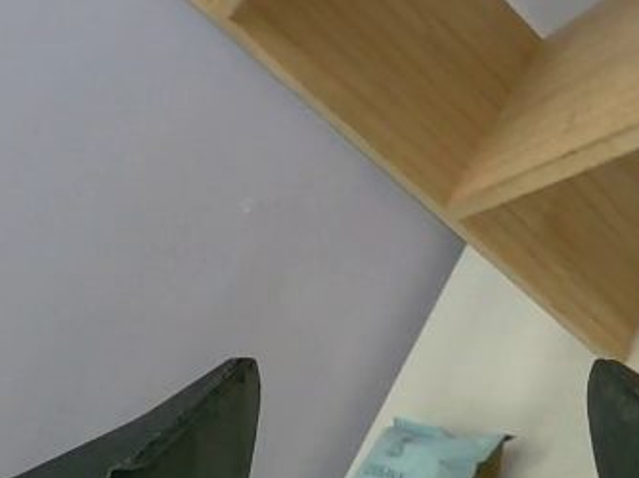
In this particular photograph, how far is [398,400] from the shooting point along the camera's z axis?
2.979 feet

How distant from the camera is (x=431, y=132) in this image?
0.566 meters

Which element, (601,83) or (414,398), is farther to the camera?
(414,398)

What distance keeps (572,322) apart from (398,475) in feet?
0.656

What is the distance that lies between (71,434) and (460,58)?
0.560 meters

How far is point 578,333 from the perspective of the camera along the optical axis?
0.596m

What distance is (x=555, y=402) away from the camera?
0.646 m

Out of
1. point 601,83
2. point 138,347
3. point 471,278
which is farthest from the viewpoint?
point 471,278

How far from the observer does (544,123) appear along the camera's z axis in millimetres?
503

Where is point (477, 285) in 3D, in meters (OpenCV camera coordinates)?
(0.202, 0.060, 0.940)

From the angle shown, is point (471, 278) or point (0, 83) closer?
point (0, 83)

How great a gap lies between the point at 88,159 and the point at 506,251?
1.733ft

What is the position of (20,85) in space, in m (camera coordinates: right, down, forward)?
(-0.326, -0.168, 0.887)

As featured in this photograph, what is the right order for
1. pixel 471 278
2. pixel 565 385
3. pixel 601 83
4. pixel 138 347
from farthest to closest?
pixel 471 278
pixel 138 347
pixel 565 385
pixel 601 83

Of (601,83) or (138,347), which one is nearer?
(601,83)

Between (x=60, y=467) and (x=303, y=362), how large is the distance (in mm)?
865

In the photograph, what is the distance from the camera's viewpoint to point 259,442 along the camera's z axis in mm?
904

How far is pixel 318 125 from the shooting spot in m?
1.040

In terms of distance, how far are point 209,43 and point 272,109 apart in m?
0.113

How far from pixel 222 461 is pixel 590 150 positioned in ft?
1.166

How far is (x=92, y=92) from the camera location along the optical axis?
919mm

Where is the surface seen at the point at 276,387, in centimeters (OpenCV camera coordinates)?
(-5.1, 18.3, 93.0)

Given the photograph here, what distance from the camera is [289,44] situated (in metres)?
0.527
